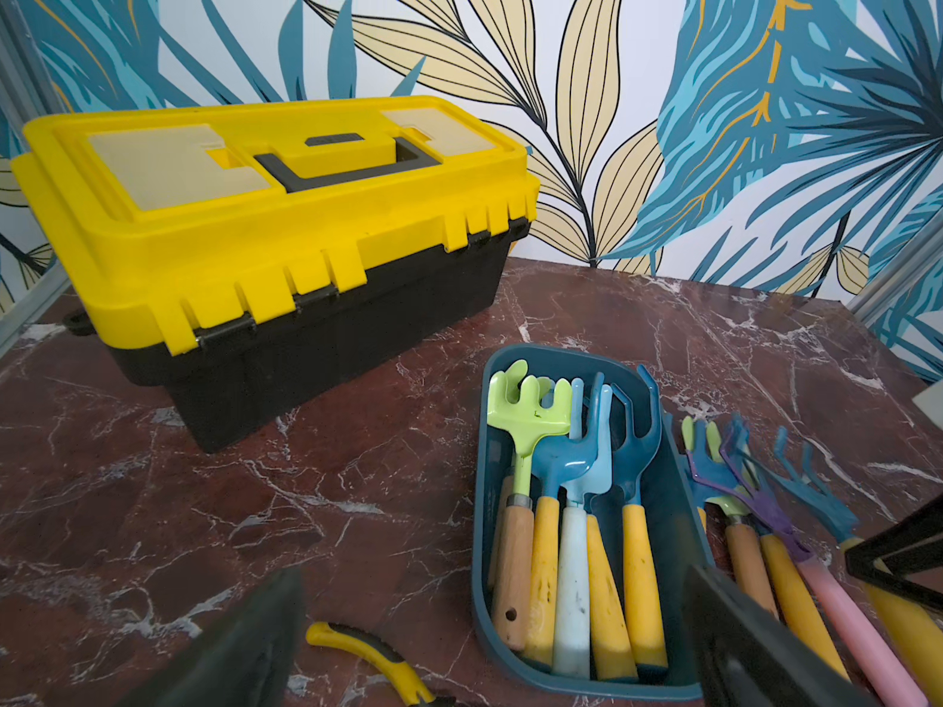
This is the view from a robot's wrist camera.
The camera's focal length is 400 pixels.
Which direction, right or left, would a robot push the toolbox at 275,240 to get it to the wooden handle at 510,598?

Right.

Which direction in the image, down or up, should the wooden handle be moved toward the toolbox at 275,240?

Up.

